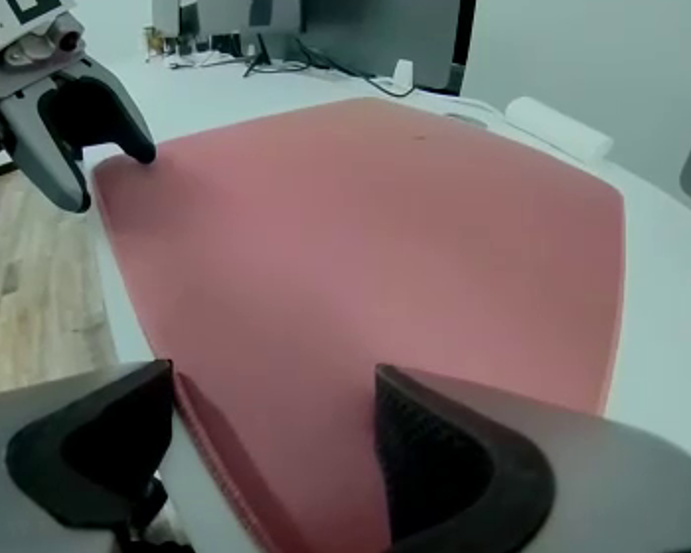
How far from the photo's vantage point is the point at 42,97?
111mm

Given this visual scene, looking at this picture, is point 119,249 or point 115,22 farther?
point 115,22

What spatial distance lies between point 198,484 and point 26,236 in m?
1.945

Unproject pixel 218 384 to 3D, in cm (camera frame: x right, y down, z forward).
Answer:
(-5.0, 4.6, 11.4)

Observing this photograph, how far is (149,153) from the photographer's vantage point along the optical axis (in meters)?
0.215

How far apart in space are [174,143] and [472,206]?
303 mm

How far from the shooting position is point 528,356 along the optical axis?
141 mm

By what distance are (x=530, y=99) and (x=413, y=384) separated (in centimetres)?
51.7

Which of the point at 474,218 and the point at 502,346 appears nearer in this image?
the point at 502,346

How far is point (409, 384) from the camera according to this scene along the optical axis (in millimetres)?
84

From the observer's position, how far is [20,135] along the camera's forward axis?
99 millimetres

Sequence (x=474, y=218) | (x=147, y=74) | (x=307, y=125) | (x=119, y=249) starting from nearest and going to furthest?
(x=119, y=249)
(x=474, y=218)
(x=307, y=125)
(x=147, y=74)

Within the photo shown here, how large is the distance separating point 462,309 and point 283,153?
0.210 meters

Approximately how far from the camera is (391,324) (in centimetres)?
14.7

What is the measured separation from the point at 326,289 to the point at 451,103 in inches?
19.22

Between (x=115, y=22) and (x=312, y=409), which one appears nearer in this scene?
(x=312, y=409)

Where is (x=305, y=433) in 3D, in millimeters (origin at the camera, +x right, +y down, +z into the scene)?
(-13, 59, 107)

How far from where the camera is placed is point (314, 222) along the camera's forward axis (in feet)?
0.641

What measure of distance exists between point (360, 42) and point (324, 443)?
714 mm

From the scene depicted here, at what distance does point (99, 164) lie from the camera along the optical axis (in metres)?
0.225

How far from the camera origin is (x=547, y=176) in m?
0.291

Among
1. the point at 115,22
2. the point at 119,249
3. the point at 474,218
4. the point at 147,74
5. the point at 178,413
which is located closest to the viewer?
the point at 178,413

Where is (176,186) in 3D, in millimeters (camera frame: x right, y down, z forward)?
(-137, -71, 209)
